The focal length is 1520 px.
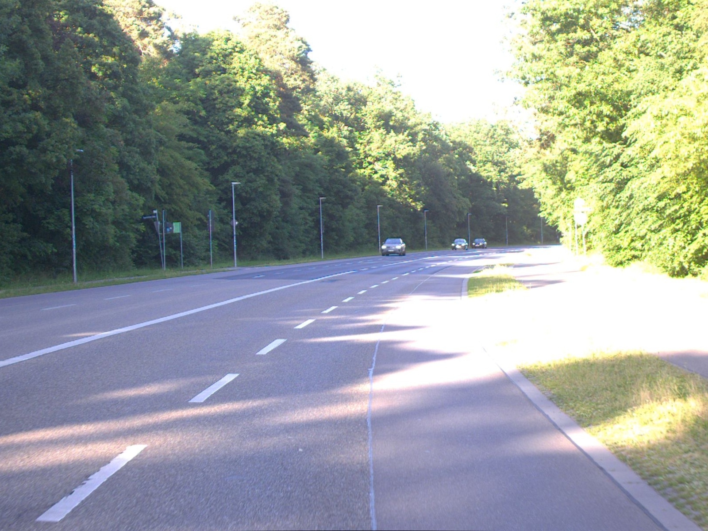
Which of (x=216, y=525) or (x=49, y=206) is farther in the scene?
(x=49, y=206)

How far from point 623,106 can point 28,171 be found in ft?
73.5

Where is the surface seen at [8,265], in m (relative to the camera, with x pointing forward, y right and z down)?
(57.61, -13.12, 0.01)

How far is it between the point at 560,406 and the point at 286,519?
20.8ft

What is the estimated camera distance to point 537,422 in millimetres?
13016

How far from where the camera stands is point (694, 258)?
4742 cm

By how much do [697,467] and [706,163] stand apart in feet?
118

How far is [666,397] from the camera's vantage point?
14.3m

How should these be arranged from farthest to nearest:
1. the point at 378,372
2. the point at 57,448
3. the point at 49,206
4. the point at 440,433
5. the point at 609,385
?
the point at 49,206, the point at 378,372, the point at 609,385, the point at 440,433, the point at 57,448

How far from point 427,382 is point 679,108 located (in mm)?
26089

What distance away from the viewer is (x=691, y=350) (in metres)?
20.3

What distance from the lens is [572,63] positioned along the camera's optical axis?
56.6 meters

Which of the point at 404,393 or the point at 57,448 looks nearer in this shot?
the point at 57,448

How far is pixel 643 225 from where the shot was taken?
5924cm

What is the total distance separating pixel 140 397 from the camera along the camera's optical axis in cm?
1461

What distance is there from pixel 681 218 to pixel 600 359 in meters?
30.0

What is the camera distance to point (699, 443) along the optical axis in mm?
11252

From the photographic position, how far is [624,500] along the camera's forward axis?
29.8 feet

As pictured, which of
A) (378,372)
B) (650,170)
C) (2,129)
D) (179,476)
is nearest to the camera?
(179,476)

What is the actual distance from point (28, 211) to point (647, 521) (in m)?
52.2

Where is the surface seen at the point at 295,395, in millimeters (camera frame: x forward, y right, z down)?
(14763, -567, 1261)

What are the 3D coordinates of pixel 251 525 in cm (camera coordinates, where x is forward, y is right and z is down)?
(811, -55, 138)

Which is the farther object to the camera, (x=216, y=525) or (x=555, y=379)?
(x=555, y=379)
